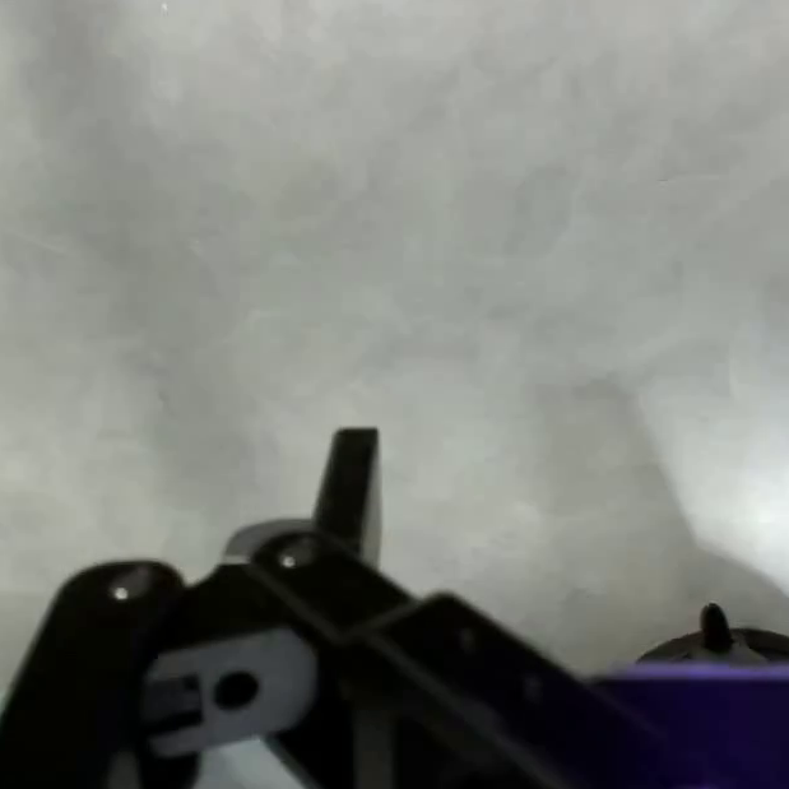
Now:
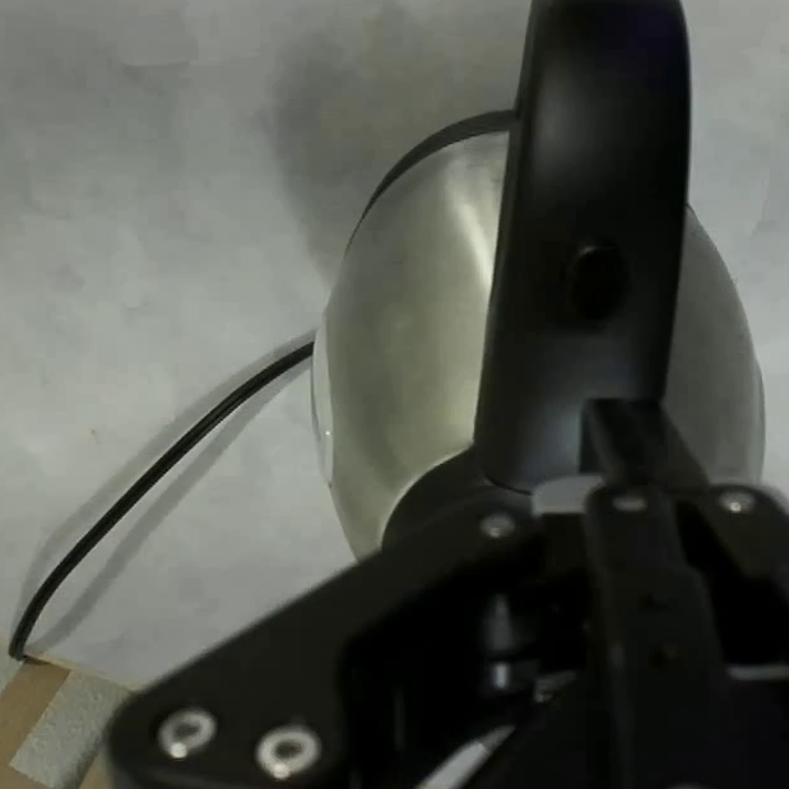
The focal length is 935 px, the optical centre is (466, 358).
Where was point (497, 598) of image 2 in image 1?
on the gripper
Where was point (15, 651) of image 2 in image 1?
out of view
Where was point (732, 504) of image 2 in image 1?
on the gripper
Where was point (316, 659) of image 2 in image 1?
on the gripper
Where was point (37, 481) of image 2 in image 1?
out of view
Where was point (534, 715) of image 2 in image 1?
on the gripper
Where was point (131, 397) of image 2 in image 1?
out of view
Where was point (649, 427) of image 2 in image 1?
on the gripper
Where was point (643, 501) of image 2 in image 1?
on the gripper
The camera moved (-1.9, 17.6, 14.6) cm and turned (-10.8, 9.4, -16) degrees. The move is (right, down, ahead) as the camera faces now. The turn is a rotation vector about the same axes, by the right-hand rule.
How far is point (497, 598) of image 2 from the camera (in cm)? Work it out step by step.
Match in image 1: it moves with the camera, so can't triangulate
Depth by eye ≈ 11.7 cm
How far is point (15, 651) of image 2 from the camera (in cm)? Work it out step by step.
Match in image 1: out of view, so can't triangulate
Depth by eye ≈ 53.9 cm
